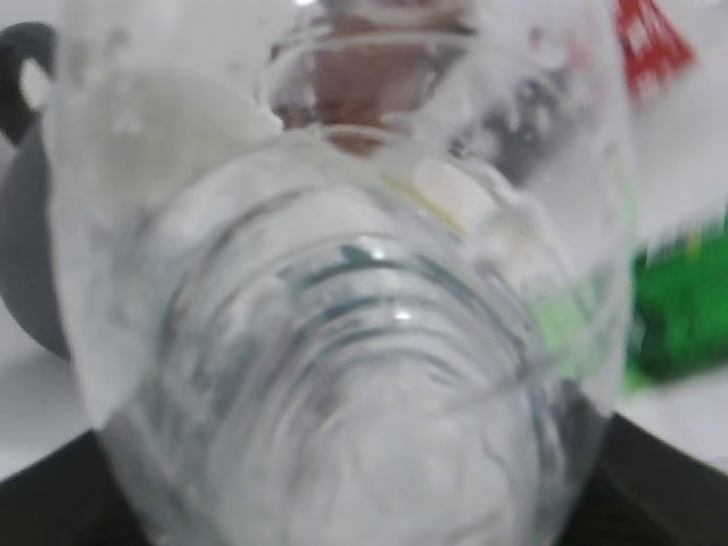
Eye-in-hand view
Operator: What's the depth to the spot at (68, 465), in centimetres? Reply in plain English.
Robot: The distance between the lens and the spot at (68, 465) is 7.2 centimetres.
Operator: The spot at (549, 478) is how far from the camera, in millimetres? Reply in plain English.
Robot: From the viewpoint of this photo, the spot at (549, 478) is 75 millimetres away.
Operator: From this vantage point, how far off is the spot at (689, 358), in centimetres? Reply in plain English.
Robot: From where the picture was taken, the spot at (689, 358) is about 23.0 centimetres away.
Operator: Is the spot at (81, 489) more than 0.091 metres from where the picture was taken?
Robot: nope
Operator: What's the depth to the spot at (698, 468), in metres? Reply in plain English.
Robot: The camera is separated from the spot at (698, 468) by 0.068 metres.
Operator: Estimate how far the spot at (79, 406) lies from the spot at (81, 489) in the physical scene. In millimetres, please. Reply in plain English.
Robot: The estimated distance from the spot at (79, 406) to the spot at (81, 489) is 135 millimetres.
